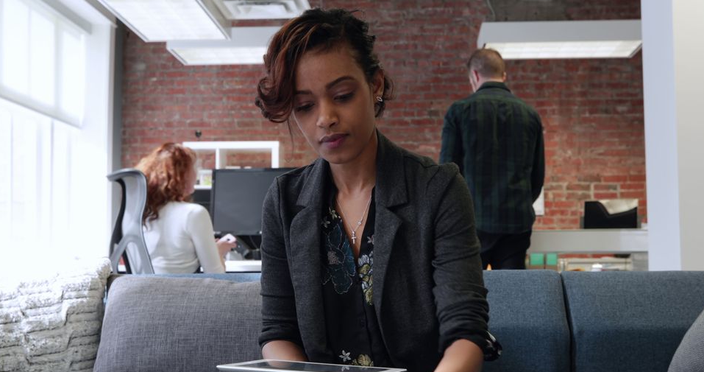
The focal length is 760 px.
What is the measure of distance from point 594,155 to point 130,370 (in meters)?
5.82

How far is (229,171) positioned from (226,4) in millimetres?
1071

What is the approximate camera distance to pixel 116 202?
7366 millimetres

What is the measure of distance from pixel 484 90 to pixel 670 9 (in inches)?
37.1

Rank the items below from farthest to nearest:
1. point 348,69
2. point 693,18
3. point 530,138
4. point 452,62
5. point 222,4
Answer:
point 452,62 → point 222,4 → point 530,138 → point 693,18 → point 348,69

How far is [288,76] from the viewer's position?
4.38 feet

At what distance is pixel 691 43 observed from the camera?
2.74 meters

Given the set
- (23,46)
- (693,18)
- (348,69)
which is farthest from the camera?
(23,46)

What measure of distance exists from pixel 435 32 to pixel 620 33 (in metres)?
2.03

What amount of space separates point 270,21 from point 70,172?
2.37m

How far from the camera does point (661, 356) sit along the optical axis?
6.54ft

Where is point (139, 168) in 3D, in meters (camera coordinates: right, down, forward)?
(-1.05, -0.09, 3.79)

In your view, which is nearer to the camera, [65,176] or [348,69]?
[348,69]

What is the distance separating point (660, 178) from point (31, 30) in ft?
17.0

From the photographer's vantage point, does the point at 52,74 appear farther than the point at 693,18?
Yes

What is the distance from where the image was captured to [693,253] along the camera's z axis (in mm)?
2711

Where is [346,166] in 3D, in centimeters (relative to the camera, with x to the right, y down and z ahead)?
(-1, -4, 150)

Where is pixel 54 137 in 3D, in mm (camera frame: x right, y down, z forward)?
(-2672, -435, 6866)

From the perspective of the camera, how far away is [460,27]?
7.27 meters

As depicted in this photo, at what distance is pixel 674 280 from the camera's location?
6.95ft

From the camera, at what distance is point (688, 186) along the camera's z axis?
2.72 metres

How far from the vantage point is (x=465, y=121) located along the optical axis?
3416mm

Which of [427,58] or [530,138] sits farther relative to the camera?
[427,58]
